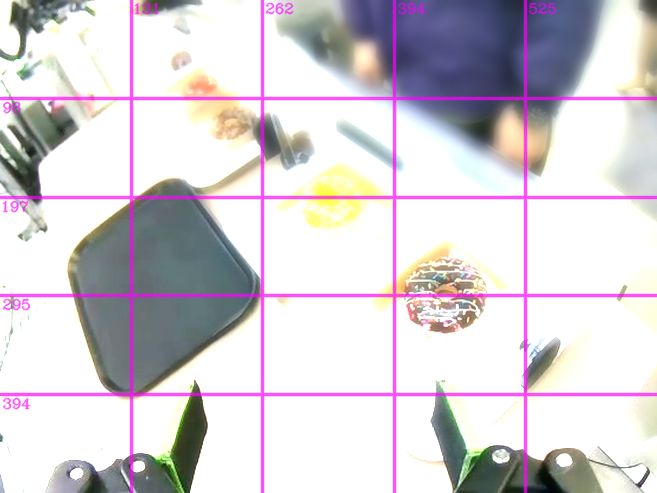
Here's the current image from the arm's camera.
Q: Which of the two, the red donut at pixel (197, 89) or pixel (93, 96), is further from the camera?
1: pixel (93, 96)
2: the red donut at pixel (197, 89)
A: 1
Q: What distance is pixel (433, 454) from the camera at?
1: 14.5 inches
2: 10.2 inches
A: 1
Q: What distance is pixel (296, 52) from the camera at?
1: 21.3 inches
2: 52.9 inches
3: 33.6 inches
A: 1
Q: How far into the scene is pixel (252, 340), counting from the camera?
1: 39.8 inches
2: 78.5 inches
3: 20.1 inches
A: 3
